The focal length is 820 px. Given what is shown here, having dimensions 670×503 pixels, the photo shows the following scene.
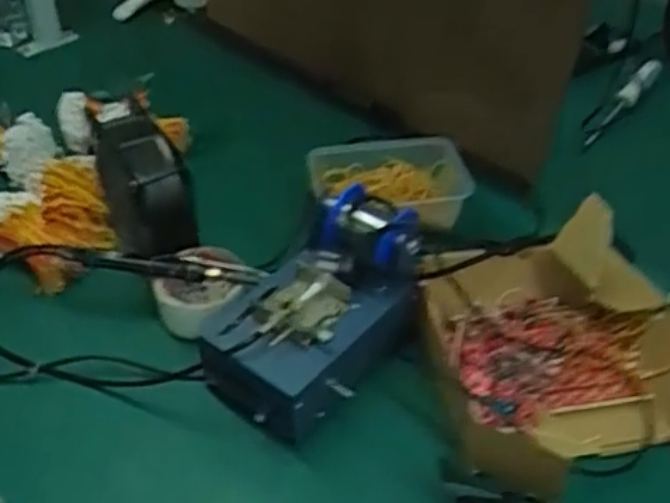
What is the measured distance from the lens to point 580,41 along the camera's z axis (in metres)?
1.088

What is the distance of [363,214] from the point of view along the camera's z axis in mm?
741

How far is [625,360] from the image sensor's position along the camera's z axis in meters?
0.747

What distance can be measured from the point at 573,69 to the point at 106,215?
26.89 inches

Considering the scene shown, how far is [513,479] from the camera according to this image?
0.638m

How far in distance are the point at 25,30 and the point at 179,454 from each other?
719 millimetres

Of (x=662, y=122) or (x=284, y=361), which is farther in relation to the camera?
(x=662, y=122)

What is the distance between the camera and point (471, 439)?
64.2cm

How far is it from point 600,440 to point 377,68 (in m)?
0.586

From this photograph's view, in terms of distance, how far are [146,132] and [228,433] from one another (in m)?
0.297

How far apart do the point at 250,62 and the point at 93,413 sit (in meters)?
0.635

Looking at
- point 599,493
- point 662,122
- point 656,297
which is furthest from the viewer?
point 662,122

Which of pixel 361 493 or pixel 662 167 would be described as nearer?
pixel 361 493

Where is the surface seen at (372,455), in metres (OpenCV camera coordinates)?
(0.031, 0.169, 0.672)

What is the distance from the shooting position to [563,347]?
754 mm

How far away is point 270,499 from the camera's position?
0.681m

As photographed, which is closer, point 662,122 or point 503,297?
point 503,297

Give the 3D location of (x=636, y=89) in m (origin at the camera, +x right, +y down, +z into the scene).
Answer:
(0.401, -0.216, 1.097)

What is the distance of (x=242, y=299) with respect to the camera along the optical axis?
76.2 centimetres

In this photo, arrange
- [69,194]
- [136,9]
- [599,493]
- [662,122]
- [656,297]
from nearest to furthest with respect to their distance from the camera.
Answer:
[599,493] < [656,297] < [69,194] < [662,122] < [136,9]

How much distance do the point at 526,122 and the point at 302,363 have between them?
2.312 ft

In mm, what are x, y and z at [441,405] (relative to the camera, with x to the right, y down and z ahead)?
(87, 125, 664)

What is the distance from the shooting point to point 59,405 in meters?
0.739
